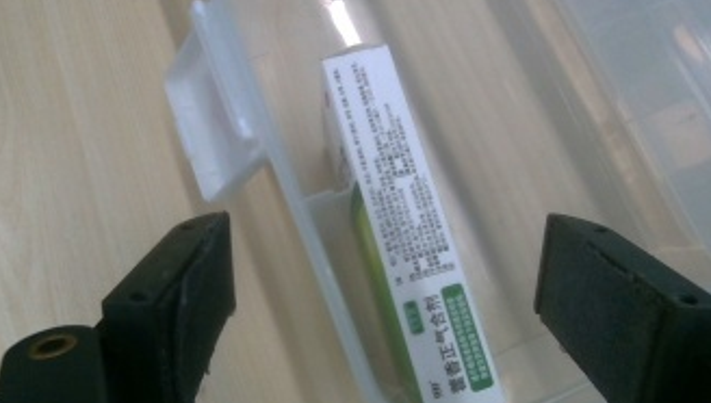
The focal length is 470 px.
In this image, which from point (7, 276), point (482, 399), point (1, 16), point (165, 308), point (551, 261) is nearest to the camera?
point (165, 308)

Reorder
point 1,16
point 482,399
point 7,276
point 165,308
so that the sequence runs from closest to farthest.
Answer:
point 165,308 < point 482,399 < point 7,276 < point 1,16

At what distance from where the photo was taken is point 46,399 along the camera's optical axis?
2.07 inches

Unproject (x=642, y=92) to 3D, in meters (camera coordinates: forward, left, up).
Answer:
(0.298, -0.179, 0.068)

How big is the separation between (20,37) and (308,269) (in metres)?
0.229

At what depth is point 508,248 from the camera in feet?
0.893

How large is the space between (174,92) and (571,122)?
0.228 m

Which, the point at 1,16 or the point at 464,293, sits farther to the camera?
the point at 1,16

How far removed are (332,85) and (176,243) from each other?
11.4 cm

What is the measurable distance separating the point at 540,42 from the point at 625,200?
0.363 feet

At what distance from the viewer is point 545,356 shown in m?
0.260

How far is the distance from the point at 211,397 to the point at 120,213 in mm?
115

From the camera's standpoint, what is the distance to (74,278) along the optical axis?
0.835 feet

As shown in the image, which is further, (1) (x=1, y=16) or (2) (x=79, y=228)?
(1) (x=1, y=16)

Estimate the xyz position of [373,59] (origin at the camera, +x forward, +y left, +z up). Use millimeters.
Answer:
(184, -7, 55)

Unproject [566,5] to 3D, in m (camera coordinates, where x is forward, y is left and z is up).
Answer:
(0.309, -0.136, 0.126)

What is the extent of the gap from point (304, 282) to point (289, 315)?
1.9 centimetres

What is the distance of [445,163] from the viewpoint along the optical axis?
28.1 cm

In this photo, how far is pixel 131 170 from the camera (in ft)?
0.885

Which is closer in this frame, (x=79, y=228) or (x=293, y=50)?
(x=79, y=228)

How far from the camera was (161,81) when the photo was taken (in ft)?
0.928

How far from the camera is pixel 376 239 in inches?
6.70

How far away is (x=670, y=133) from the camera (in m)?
0.294
